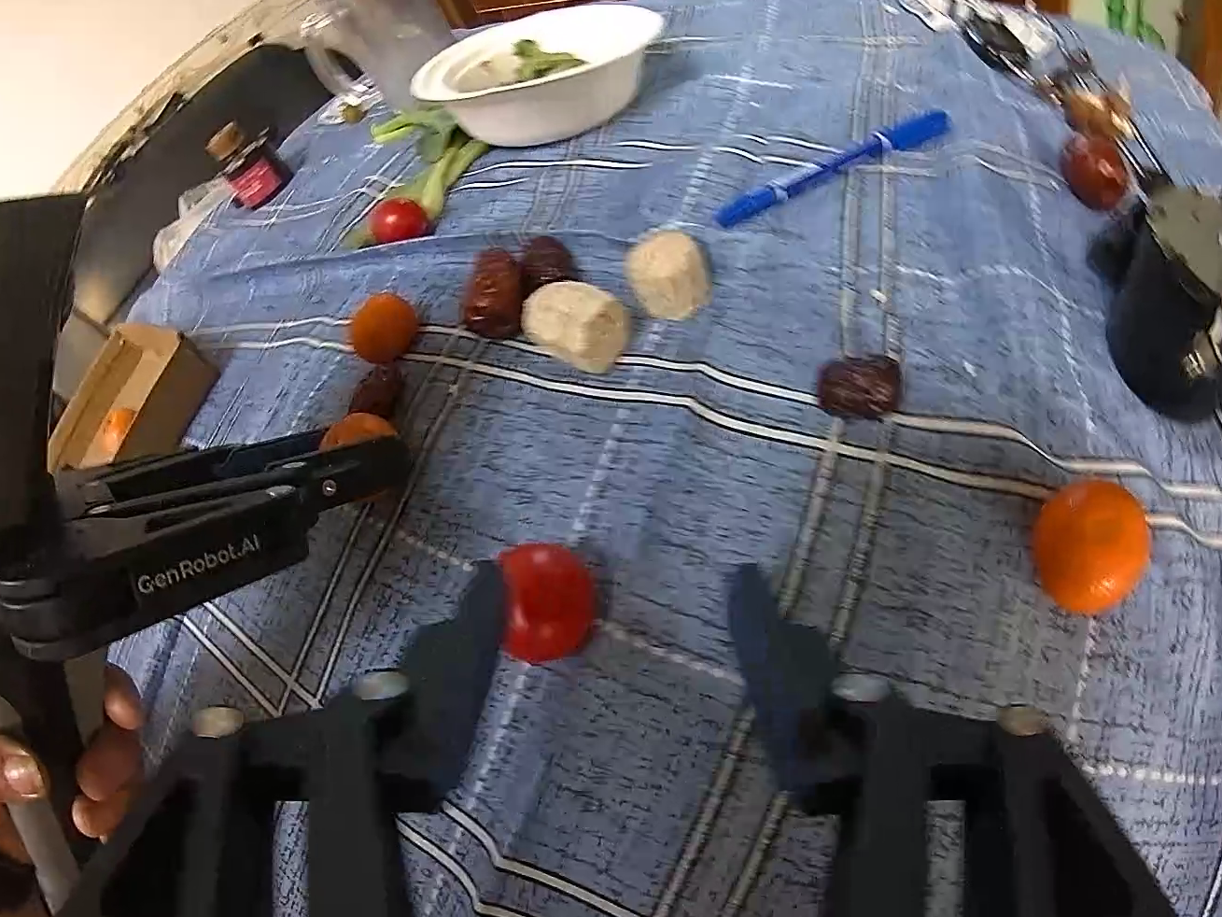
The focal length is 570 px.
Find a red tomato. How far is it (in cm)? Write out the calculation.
Location: (553, 597)
Opposite edges: (544, 543), (551, 660)
Span in pixels = √((551 - 544)² + (660 - 543)²) = 117 px
Real span ≈ 3.0 cm
Depth = focal length × real span / span in pixels = 570 × 3.0 / 117 = 14.6 cm
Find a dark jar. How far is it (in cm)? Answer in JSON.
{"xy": [257, 171], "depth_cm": 43.2}
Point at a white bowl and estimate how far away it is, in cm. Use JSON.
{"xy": [568, 104], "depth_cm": 27.0}
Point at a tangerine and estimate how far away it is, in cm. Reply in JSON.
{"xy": [1091, 542], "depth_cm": 9.8}
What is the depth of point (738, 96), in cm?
27.7
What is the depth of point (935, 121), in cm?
21.7
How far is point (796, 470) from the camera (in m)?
0.160
